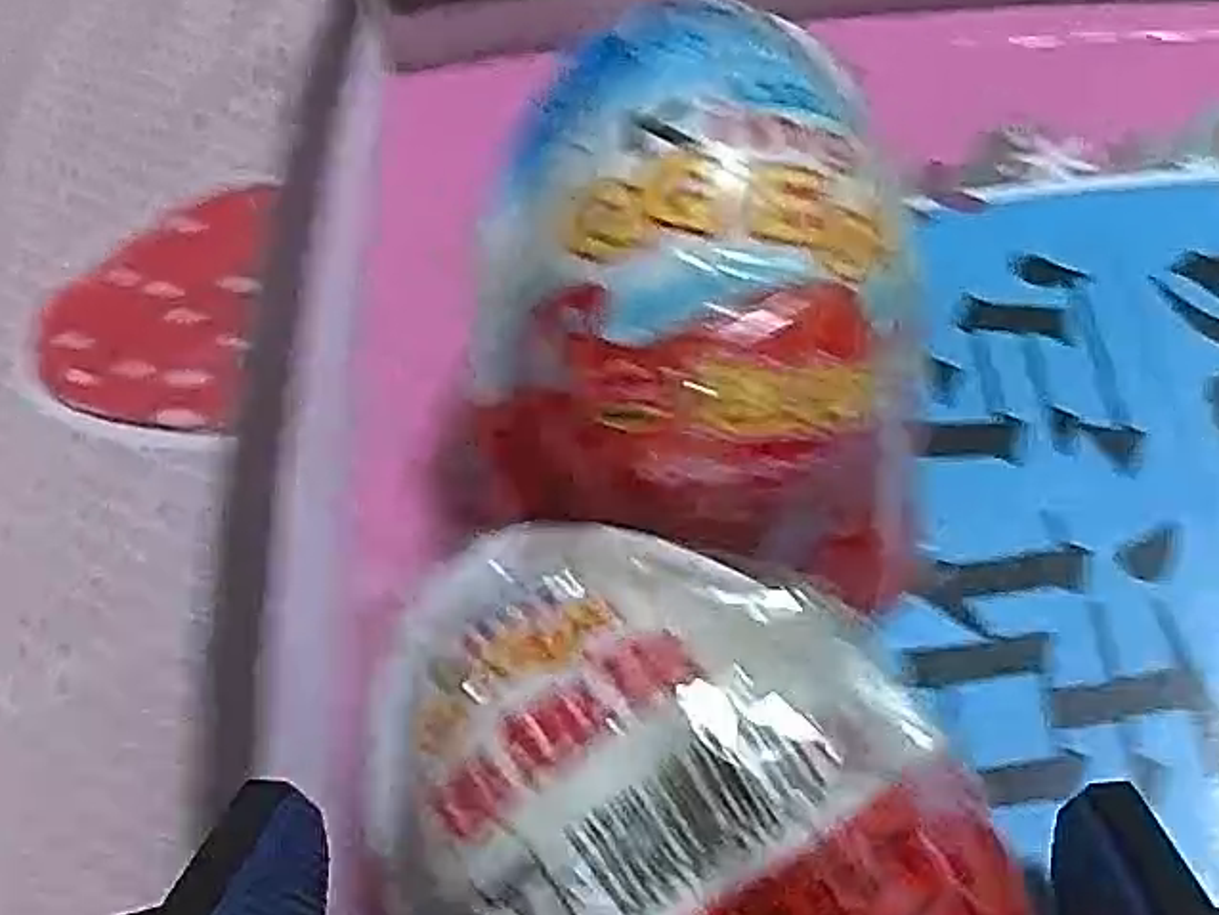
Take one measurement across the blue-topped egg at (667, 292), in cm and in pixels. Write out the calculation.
Physical size ≈ 4.9 cm
Edge pixels: (478, 283), (913, 305)
Size in the image = √((913 - 478)² + (305 - 283)²) = 436 px
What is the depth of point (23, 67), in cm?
22.6
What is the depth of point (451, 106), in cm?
20.3
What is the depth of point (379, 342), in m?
0.18
